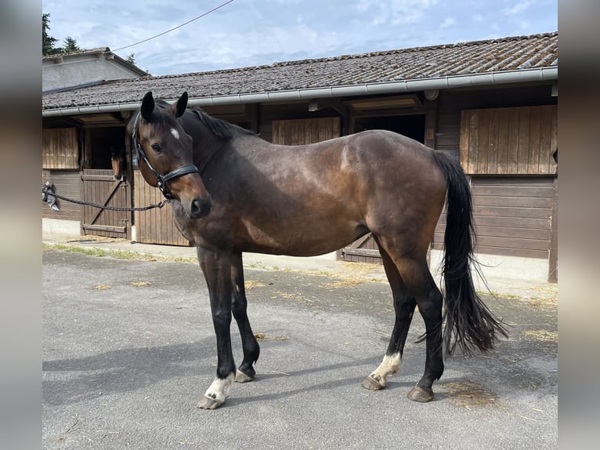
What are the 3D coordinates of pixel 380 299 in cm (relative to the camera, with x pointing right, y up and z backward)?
(98, -90, -510)

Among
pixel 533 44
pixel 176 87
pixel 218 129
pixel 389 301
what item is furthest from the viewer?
pixel 176 87

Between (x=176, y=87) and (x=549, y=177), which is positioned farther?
(x=176, y=87)

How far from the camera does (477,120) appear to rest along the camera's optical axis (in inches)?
239

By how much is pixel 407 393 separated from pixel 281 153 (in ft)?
5.95

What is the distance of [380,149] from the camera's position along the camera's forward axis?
271 centimetres

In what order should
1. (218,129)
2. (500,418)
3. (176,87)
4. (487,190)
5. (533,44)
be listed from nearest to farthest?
1. (500,418)
2. (218,129)
3. (487,190)
4. (533,44)
5. (176,87)

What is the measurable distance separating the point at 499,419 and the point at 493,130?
182 inches

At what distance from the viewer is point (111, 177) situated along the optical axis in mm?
9523

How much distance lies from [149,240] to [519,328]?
7337mm

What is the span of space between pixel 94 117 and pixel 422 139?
7.38 m

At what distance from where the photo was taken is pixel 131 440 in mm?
2156

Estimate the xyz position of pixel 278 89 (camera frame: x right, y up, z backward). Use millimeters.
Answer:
(-345, 2166, -6703)

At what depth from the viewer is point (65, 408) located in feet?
8.14

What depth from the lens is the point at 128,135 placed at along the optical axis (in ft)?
9.16

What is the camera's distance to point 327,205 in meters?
2.72

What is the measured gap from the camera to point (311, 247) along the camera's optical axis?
9.25ft

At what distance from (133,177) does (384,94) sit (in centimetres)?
576

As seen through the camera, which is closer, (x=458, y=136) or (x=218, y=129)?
(x=218, y=129)

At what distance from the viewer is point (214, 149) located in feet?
9.32

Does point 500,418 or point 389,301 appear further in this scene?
point 389,301

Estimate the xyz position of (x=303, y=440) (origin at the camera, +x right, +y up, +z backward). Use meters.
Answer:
(0.02, -1.12, -2.17)

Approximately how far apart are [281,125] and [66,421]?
6.07m
